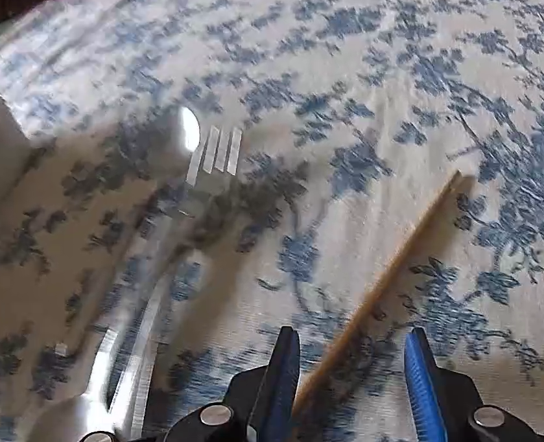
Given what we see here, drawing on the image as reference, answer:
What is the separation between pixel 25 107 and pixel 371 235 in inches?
13.92

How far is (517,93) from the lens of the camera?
0.210 m

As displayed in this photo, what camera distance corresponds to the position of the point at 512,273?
0.138m

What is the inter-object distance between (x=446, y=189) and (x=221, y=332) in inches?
4.60

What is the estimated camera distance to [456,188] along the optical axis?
0.171m

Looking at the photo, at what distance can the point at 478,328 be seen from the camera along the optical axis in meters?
0.128

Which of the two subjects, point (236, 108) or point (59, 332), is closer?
point (59, 332)

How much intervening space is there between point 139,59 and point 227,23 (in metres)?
0.086

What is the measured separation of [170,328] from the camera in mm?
154

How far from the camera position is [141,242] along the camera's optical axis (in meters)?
0.186

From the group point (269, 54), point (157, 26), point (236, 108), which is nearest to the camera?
point (236, 108)

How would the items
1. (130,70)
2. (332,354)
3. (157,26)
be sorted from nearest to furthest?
(332,354) < (130,70) < (157,26)

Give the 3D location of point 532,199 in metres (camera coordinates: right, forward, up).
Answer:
(0.121, 0.159, 0.011)

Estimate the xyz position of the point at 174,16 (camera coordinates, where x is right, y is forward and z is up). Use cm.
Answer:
(-11.4, 38.3, 21.8)

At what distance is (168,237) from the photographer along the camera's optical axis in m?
0.185

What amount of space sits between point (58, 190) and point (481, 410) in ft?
0.817

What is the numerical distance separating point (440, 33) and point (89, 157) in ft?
0.893

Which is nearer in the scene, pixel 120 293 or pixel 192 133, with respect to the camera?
pixel 120 293

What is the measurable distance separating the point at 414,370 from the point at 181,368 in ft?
0.291

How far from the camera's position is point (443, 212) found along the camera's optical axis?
164mm

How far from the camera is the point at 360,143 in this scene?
0.201m

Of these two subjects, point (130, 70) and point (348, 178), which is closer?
point (348, 178)

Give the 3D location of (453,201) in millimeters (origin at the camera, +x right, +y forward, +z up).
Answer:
(81, 166, 9)
